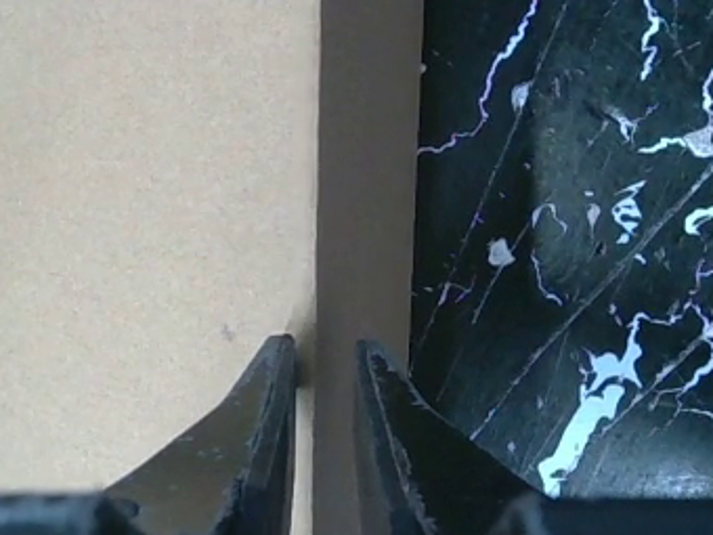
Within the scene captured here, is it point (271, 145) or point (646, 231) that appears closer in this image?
point (271, 145)

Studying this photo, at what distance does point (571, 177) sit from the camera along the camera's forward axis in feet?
0.602

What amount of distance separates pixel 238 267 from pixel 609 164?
0.276 ft

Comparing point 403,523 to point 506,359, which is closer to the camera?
point 403,523

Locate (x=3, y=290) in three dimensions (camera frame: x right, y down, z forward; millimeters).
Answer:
(-81, 5, 186)

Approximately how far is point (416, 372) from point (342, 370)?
5.4 cm

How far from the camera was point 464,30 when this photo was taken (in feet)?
0.628

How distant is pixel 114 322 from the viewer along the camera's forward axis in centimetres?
17.1

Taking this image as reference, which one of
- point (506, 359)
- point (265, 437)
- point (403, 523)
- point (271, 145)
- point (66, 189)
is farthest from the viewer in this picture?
point (506, 359)

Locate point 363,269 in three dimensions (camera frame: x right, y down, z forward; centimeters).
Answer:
(0.1, 0.0, 16.4)

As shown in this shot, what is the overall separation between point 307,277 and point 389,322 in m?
0.036

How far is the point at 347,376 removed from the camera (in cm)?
15.7

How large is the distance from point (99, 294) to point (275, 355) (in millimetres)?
58

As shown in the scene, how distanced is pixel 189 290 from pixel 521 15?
96 millimetres

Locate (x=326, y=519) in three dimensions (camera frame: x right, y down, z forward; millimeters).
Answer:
(-6, 48, 157)

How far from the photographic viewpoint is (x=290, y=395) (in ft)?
0.402

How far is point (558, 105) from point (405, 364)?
0.225 feet

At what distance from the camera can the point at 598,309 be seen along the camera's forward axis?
0.184 m

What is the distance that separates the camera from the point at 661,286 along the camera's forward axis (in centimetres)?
17.7

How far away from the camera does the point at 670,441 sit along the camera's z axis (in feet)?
0.589

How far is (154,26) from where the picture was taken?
159 mm

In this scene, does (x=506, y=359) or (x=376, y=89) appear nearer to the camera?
(x=376, y=89)

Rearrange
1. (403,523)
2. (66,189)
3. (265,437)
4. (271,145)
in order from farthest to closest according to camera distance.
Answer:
(66,189)
(271,145)
(265,437)
(403,523)
